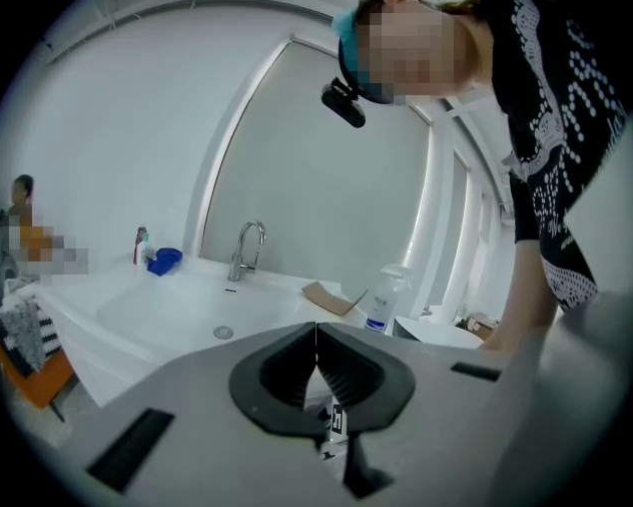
<question>What is the direct line distance between the spray bottle at 380,297 and the tap at 236,265?</question>
<answer>~526 millimeters</answer>
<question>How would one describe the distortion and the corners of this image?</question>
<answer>The image shows wide-angle, fisheye-like distortion, and its corners are dark.</answer>
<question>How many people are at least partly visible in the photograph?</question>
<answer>Two people.</answer>
<question>From the camera's point of view, which is nearer: the spot at 271,303 or the spot at 410,172?</question>
<answer>The spot at 271,303</answer>
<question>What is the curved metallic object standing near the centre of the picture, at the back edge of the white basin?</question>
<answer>It is a silver-coloured tap.</answer>
<question>What's the range from the camera to the tap at 236,265?</question>
<answer>~562 millimeters</answer>
